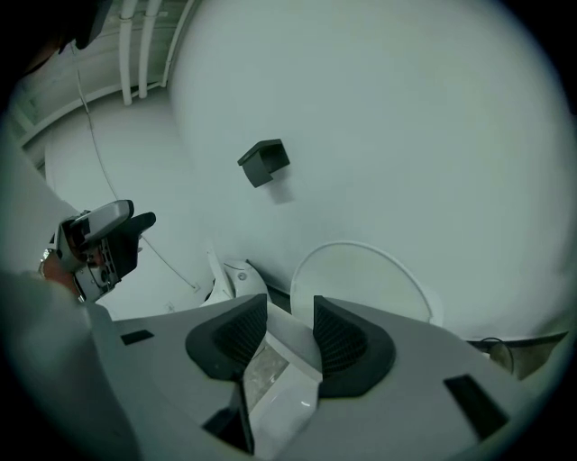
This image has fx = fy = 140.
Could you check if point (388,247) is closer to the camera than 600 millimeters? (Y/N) Y
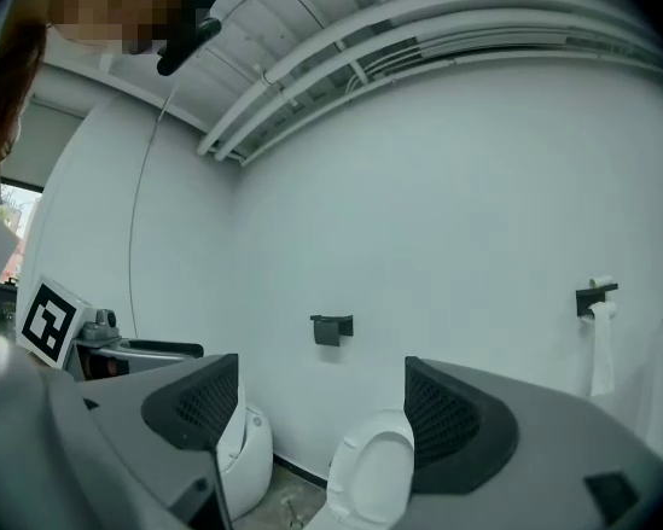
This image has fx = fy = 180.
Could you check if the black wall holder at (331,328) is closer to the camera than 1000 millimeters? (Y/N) Y
